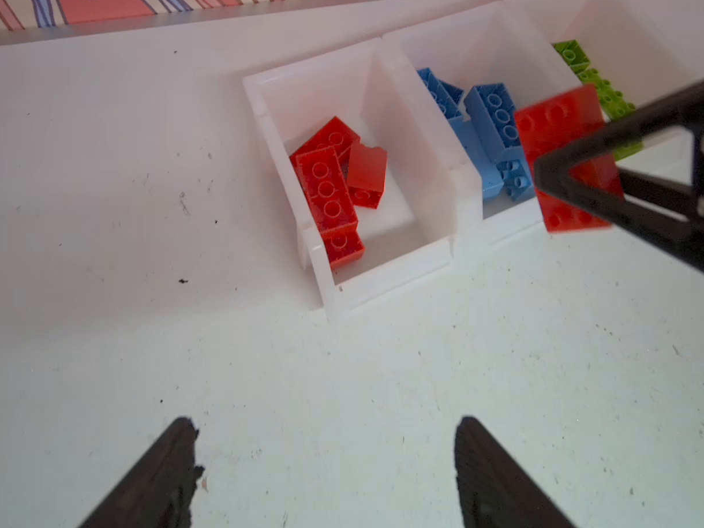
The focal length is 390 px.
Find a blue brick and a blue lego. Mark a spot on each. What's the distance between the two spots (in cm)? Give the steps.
Blue brick: at (492, 176), depth ≈ 32.7 cm
Blue lego: at (489, 102), depth ≈ 33.5 cm
Difference in the image plane ≈ 6.1 cm
Depth difference = 33.5 - 32.7 = 0.8 cm
Distance = √(difference in the image plane² + depth difference²) = √(6.1² + 0.8²) = 6.2 cm
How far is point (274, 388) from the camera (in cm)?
29.0
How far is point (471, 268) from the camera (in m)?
0.33
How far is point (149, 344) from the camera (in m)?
0.30
